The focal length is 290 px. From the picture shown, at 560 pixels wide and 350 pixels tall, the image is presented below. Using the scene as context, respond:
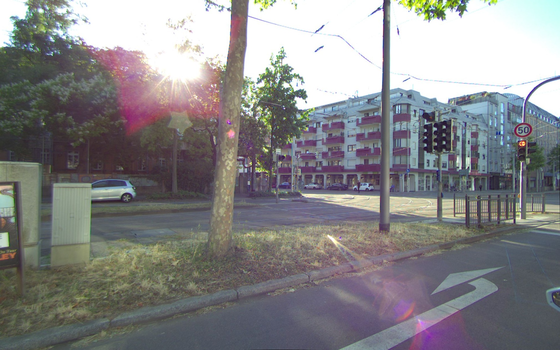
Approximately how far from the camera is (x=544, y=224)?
989 cm

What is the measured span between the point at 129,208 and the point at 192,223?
4.60 m

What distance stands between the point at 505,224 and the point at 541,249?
303cm

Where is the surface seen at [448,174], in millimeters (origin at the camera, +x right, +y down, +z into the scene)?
(34451, -475, 59427)

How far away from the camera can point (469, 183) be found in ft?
215

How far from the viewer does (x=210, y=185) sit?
4548 millimetres

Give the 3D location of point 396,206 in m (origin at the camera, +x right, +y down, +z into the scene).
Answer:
(6.52, 1.64, 16.41)

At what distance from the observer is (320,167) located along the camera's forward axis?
5995 cm

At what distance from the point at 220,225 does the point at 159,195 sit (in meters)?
14.1

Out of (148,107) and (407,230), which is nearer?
(407,230)

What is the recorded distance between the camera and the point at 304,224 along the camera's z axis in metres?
8.74

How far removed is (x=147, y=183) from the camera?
1006 inches

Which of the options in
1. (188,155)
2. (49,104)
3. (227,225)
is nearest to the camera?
(227,225)

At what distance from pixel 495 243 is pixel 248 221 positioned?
23.4 feet

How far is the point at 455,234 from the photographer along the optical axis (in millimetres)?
7169

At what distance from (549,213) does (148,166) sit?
43.9m

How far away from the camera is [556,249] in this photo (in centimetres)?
626

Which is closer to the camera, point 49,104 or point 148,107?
point 148,107

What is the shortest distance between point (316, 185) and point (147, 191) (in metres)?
39.1

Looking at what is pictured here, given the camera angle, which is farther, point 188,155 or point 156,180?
point 188,155

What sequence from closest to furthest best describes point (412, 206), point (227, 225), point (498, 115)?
point (227, 225) → point (412, 206) → point (498, 115)

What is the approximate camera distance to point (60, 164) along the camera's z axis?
120 feet

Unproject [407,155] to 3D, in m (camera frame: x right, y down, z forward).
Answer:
(21.98, -3.61, 50.22)
